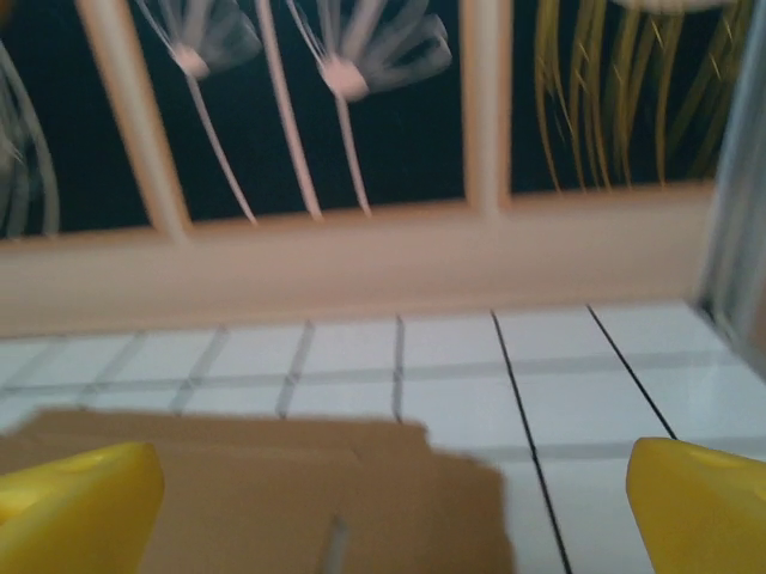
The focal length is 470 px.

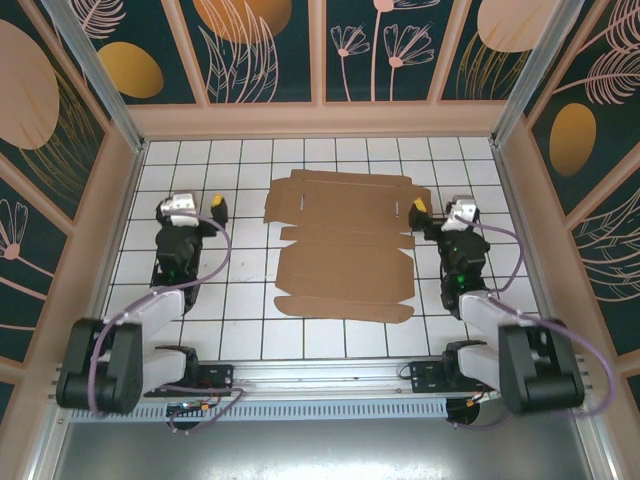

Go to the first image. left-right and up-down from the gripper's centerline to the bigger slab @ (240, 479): left 10.6cm, down 20.0cm
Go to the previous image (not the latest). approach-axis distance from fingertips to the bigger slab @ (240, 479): 17.6cm
